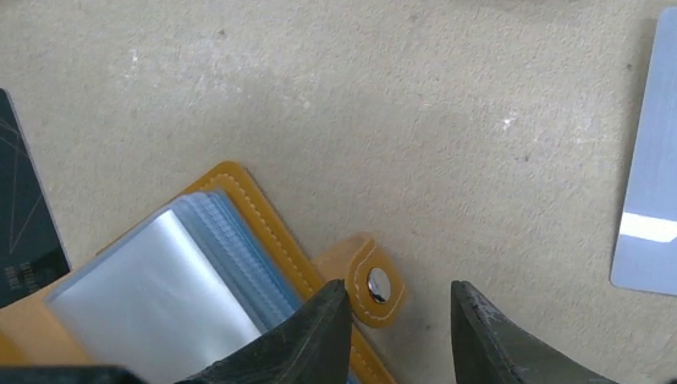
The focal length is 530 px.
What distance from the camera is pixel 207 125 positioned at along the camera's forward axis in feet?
0.590

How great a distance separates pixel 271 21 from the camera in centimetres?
17.3

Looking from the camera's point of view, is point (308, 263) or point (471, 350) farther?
point (308, 263)

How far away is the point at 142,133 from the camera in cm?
18.4

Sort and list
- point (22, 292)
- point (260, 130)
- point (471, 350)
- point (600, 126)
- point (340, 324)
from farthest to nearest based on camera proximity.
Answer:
point (22, 292) > point (260, 130) > point (600, 126) > point (340, 324) > point (471, 350)

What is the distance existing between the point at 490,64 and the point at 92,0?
130 mm

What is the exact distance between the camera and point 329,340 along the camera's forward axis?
3.83 inches

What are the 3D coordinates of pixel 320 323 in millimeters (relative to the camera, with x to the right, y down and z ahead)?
(-3, 26, 106)

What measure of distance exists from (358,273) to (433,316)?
0.094 feet

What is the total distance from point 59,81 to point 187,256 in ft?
0.254

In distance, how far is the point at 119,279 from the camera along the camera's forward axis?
16.5cm

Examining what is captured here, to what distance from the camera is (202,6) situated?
17.7 cm

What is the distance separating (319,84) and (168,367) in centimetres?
9.8

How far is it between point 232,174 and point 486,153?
0.269 feet

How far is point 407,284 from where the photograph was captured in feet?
0.565

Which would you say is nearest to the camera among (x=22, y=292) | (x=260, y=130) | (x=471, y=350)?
(x=471, y=350)

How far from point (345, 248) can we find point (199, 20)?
0.087 metres

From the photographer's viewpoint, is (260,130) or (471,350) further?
(260,130)

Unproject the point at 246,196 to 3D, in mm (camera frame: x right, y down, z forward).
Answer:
(-29, 1, 175)

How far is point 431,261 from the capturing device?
6.69 inches

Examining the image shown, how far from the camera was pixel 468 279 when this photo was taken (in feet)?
0.552

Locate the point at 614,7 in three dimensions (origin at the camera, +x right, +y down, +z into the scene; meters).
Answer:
(0.084, -0.056, 0.153)

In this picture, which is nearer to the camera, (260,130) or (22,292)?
(260,130)
